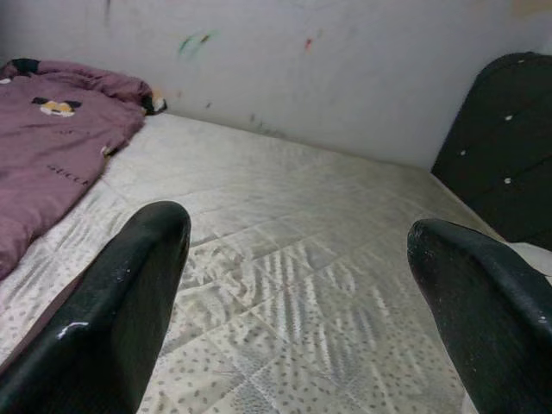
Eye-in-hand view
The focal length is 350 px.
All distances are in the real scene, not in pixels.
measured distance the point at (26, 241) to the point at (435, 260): 0.679 meters
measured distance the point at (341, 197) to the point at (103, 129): 0.731 meters
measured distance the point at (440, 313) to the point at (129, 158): 0.990 meters
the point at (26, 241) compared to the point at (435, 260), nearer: The point at (435, 260)
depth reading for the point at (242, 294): 0.623 meters
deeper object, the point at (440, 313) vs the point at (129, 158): The point at (129, 158)
